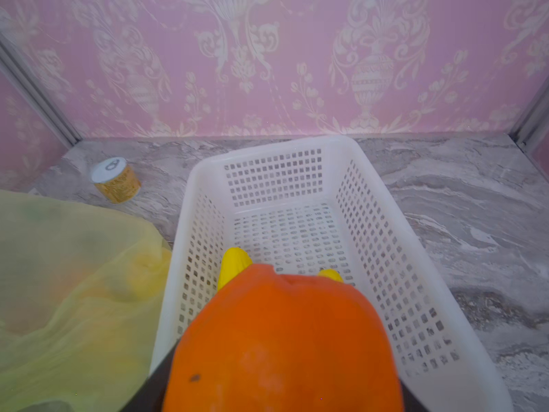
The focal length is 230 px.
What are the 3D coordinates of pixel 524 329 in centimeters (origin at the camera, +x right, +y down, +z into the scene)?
(28.7, 13.2, 27.3)

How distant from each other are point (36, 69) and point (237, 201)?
2.214 feet

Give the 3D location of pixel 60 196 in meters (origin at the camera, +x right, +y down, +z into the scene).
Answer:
(-0.498, -0.021, 0.529)

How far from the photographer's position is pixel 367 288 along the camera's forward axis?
31.4 cm

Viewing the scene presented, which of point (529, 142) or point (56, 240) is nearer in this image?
point (56, 240)

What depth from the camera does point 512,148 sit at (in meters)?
0.457

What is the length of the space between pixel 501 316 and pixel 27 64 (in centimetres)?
107.4

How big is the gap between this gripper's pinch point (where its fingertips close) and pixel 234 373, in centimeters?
4.4

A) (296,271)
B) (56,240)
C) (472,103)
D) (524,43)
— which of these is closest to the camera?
(56,240)

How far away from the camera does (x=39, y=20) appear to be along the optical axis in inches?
19.80

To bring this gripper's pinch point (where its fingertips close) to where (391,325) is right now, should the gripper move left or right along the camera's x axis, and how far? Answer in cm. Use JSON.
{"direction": "right", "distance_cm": 13.9}

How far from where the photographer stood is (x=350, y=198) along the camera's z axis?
0.360 m

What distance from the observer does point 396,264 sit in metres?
0.259

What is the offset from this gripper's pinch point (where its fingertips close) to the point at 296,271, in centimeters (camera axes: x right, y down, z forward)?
(3.5, 4.2, 24.8)

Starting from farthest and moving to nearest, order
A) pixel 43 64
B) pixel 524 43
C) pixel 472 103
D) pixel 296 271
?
pixel 43 64 > pixel 472 103 > pixel 524 43 > pixel 296 271

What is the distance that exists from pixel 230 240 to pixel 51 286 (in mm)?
226

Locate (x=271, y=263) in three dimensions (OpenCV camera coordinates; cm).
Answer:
(-0.4, 8.2, 35.7)

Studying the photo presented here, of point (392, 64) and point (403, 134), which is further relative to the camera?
point (403, 134)

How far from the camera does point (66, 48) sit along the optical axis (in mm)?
537

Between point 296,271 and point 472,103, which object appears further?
point 472,103

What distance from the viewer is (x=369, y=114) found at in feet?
1.750

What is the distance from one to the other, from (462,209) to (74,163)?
0.891 m

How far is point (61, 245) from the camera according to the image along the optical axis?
0.233 metres

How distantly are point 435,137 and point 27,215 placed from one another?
67.3cm

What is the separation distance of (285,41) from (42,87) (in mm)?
687

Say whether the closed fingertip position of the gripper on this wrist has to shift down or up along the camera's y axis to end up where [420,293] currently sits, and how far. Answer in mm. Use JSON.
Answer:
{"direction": "down", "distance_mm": 30}

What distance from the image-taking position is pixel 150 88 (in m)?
0.574
